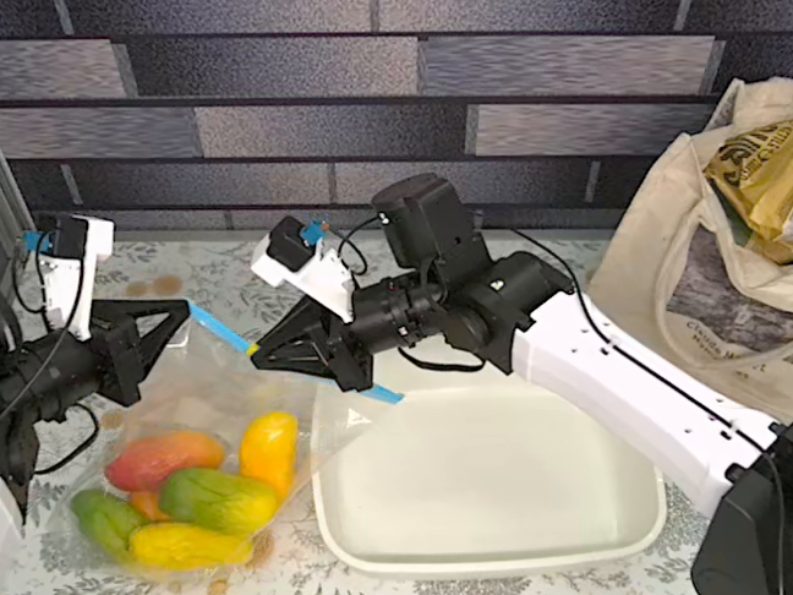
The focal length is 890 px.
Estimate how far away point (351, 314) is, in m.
0.73
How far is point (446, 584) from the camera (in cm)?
91.9
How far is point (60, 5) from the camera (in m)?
1.01
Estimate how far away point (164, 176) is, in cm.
120.5
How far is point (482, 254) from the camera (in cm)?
69.9
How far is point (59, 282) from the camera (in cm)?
67.0
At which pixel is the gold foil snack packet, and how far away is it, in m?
(772, 180), 0.948 m
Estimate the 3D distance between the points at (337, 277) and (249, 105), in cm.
48.2
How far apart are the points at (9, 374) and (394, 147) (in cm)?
65.3
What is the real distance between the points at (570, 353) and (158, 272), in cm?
74.1
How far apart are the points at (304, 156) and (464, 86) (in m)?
0.23
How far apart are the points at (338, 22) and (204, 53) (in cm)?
16.5
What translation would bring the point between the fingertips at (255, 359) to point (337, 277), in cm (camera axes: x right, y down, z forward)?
7.7, -6.9, -6.3
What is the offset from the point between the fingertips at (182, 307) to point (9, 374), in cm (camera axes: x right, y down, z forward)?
-9.5, 4.9, -12.2
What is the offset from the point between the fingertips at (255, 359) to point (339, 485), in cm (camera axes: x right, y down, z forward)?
5.9, 15.2, 21.9
